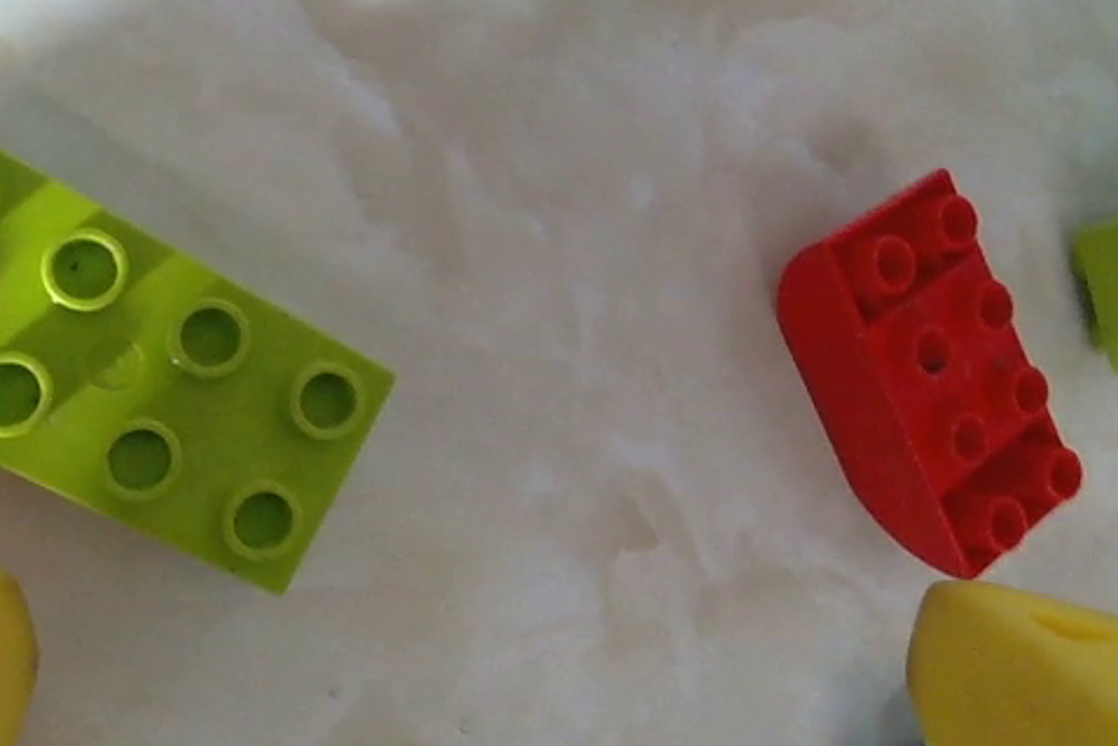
[request] How wide should I open the fingers to get around the red lego at pixel x=894, y=314? No need to be exact.
[reply] About 35 mm across.
[request] How much does the red lego at pixel x=894, y=314 measure along its longest side? No need to be exact.
[reply] Roughly 60 mm.
